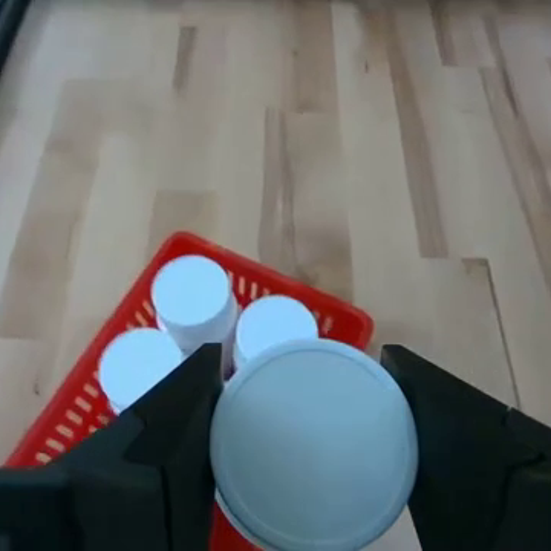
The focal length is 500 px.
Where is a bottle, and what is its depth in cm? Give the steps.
Position in the image: (195, 300)
Endpoints: (156, 316), (236, 316)
Size in pixels = 236 - 156 = 80 px
True size ≈ 3.6 cm
Distance from the camera = focal length · true size / size in pixels = 500 · 3.6 / 80 = 22.5 cm
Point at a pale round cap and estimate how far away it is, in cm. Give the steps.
Position in the image: (312, 435)
Endpoints: (211, 445), (417, 445)
Size in pixels = 417 - 211 = 206 px
True size ≈ 3.4 cm
Distance from the camera = focal length · true size / size in pixels = 500 · 3.4 / 206 = 8.3 cm
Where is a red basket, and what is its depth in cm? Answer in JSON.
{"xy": [75, 414], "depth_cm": 21.9}
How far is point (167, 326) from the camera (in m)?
0.219
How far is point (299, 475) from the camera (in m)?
0.080
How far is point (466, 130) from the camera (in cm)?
36.9
